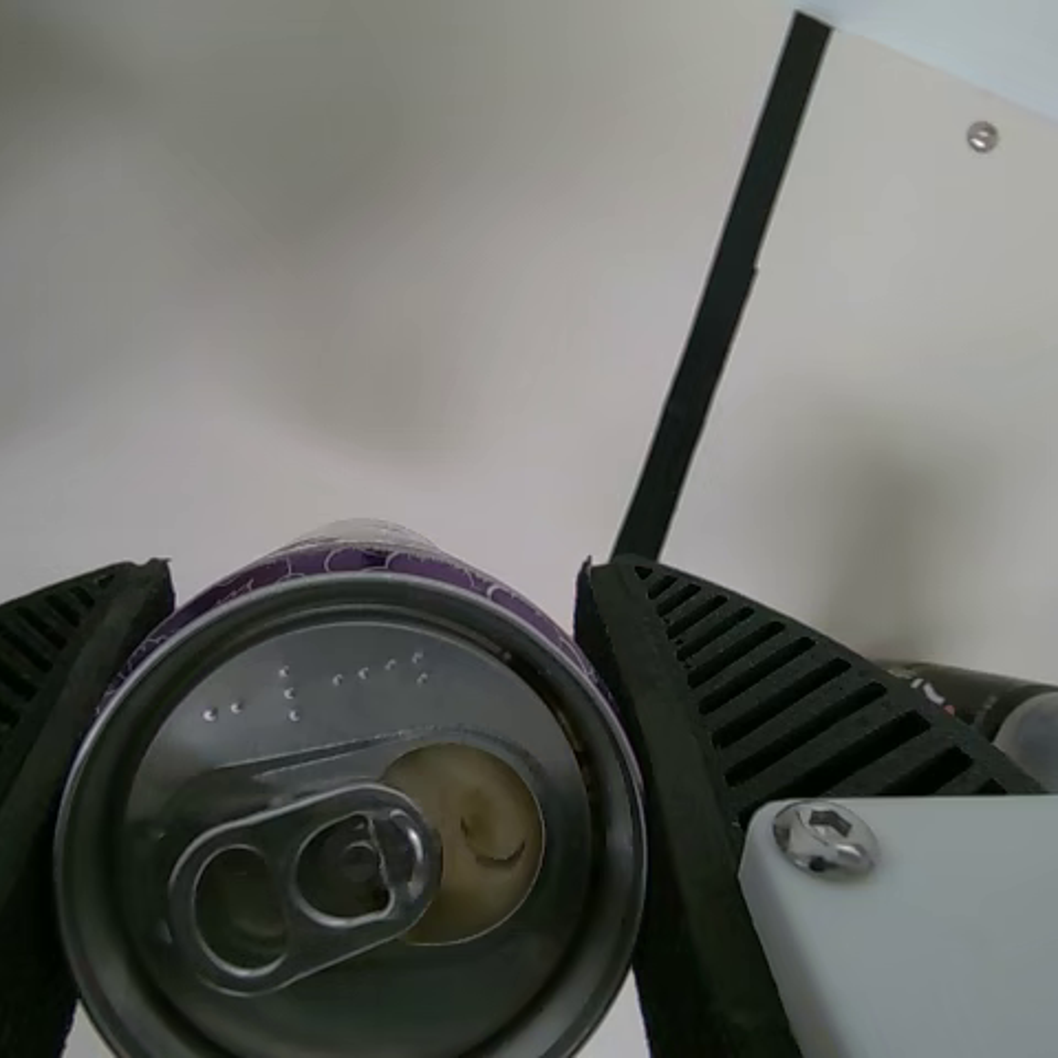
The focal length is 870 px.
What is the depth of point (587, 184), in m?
0.361
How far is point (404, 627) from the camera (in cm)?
8.6
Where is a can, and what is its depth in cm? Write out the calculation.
Position in the image: (349, 836)
Edge pixels: (67, 790), (640, 790)
Apparent size = 640 - 67 = 573 px
Real size ≈ 5.3 cm
Depth = focal length · real size / apparent size = 870 · 5.3 / 573 = 8.0 cm
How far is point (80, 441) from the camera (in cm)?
33.9
